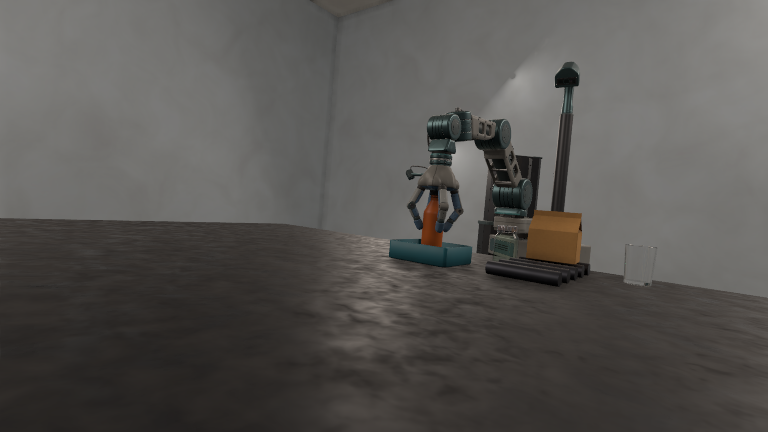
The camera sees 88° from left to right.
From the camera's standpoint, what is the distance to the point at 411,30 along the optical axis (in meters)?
3.840

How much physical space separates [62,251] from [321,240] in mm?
743

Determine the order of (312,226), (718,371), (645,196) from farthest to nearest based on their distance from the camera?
1. (312,226)
2. (645,196)
3. (718,371)

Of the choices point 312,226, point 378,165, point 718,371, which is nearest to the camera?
point 718,371

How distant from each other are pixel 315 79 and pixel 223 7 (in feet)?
3.666

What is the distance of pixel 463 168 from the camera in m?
3.454

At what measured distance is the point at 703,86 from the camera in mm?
2461

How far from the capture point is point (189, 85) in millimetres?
3266

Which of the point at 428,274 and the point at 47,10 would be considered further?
the point at 47,10

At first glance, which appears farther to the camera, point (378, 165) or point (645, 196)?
point (378, 165)

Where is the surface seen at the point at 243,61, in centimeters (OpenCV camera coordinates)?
(-127.0, -139.6, 362.0)

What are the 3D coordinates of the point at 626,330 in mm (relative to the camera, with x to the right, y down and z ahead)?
(331, 156, 547)

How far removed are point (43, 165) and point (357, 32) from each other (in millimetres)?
3034

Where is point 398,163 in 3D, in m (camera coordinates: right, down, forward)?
(0.141, -0.510, 3.887)

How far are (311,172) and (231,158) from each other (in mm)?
949

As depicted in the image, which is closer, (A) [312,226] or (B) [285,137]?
(B) [285,137]

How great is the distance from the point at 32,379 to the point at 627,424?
423mm

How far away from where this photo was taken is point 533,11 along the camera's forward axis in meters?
3.121

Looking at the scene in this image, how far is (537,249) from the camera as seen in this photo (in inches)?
41.27

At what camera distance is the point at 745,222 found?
2323 mm

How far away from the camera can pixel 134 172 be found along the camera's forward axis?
300.6cm

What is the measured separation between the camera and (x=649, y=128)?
2.627m

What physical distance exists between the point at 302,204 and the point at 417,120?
4.965 ft
